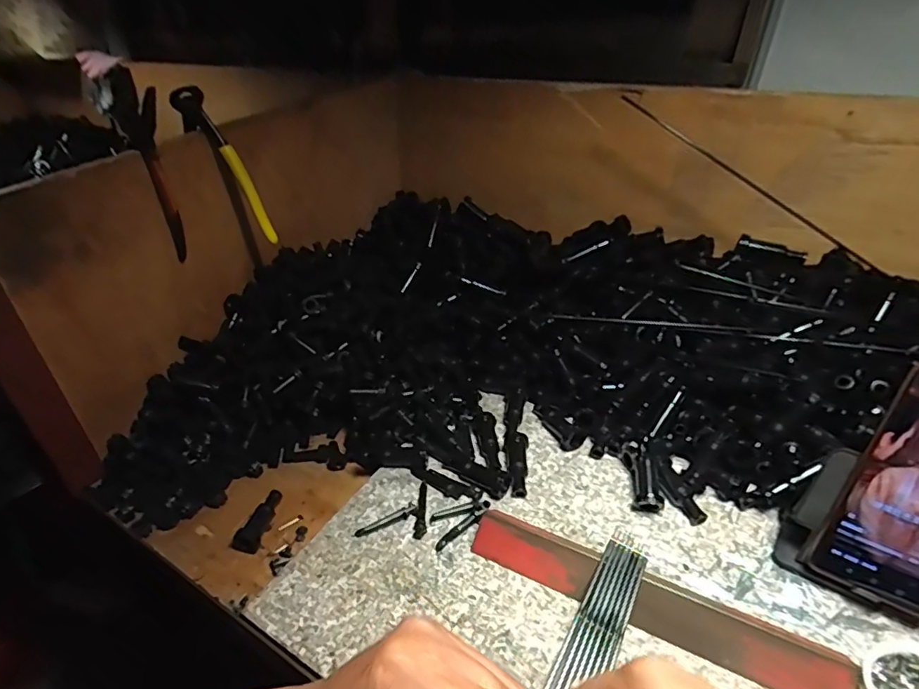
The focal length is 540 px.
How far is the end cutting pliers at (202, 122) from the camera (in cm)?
56.0
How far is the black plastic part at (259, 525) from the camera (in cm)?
51.7
